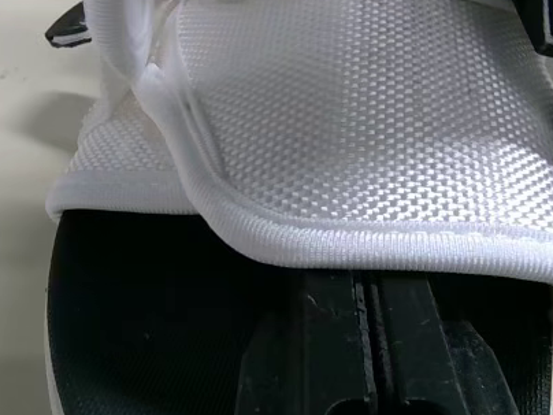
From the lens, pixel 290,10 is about 96 mm away.
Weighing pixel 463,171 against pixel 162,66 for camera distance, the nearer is pixel 463,171.
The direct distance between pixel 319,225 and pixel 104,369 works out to 48 mm.
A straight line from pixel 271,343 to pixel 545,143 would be 55 mm long.
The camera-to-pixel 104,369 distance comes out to 93 mm.
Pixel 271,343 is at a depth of 66 mm.
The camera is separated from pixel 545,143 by 86 mm.
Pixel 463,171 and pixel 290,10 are 44 mm apart.
